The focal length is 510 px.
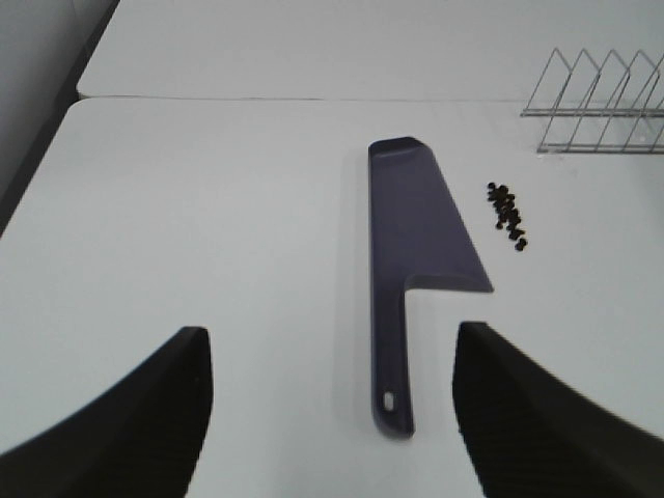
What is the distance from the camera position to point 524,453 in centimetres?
8.5

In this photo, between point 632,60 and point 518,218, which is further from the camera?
point 632,60

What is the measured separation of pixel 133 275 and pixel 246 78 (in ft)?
1.023

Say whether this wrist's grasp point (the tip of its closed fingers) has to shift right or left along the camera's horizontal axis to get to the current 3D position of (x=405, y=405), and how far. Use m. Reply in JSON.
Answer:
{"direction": "right", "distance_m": 0.055}

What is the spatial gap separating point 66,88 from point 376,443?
609 mm

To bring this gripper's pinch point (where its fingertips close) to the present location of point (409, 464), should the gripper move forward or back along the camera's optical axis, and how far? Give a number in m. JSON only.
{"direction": "forward", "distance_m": 0.237}

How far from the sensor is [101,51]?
2.202 feet

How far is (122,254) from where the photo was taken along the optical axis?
1.515 feet

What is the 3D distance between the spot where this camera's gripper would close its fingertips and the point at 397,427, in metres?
0.276

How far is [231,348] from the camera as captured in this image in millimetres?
407

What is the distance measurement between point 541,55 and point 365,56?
0.244m

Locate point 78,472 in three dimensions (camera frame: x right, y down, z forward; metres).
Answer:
(-0.032, 0.031, 0.065)

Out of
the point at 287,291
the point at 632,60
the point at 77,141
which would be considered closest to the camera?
the point at 287,291

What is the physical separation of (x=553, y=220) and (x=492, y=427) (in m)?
0.461

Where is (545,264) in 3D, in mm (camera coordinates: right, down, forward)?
(200, 35, 479)

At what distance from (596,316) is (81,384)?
0.420 metres

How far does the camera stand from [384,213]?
506 millimetres

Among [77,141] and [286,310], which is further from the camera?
[77,141]

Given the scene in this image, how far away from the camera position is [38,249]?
461mm

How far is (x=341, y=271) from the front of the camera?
462mm

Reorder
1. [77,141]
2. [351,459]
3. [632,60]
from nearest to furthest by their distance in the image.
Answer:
[351,459] < [77,141] < [632,60]

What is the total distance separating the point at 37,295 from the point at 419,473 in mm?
334

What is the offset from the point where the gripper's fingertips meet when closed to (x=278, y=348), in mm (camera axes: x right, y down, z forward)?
(-41, 66, 289)

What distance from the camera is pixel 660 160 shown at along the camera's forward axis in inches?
22.91

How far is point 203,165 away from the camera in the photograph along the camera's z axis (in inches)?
21.32

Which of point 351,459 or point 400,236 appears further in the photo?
point 400,236

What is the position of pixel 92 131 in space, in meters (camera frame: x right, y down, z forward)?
(-0.261, -0.105, 0.569)
